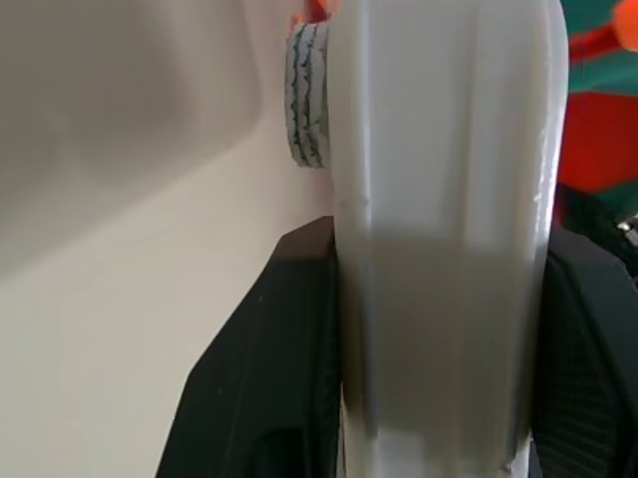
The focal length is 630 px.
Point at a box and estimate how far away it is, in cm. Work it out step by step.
Pixel: (443, 207)
Edges: (338, 254), (543, 261)
Apparent span = √((543 - 338)² + (261 - 254)²) = 205 px
Physical span ≈ 2.4 cm
Distance from the camera = focal length · physical span / apparent span = 630 · 2.4 / 205 = 7.4 cm
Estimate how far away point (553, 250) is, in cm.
7.8
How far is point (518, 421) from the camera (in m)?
0.082
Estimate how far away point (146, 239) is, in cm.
16.2
